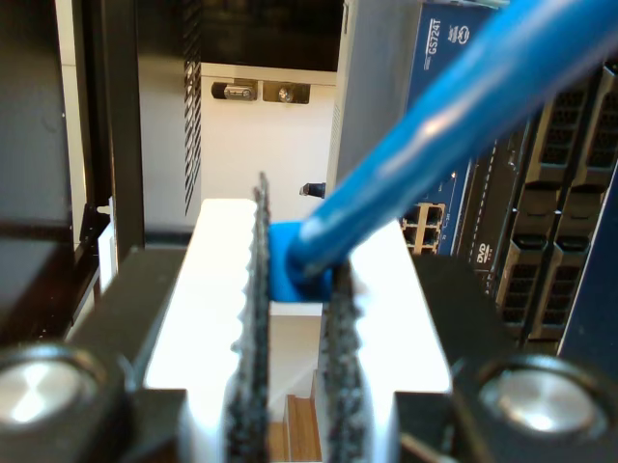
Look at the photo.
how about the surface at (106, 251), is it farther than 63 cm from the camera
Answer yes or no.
no

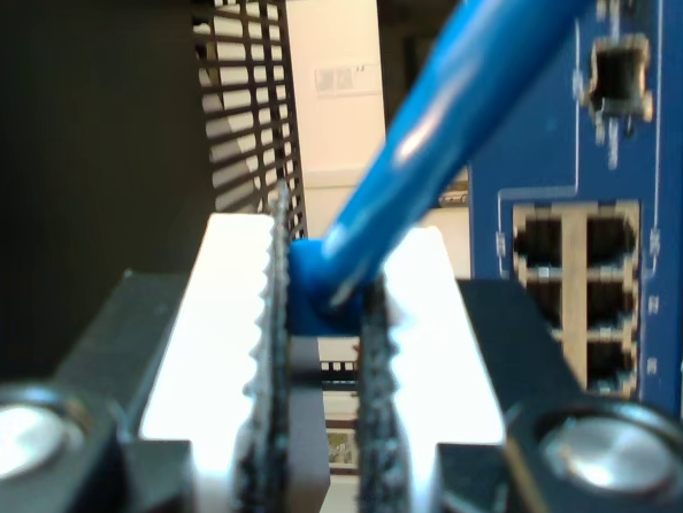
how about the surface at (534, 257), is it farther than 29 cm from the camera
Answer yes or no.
no

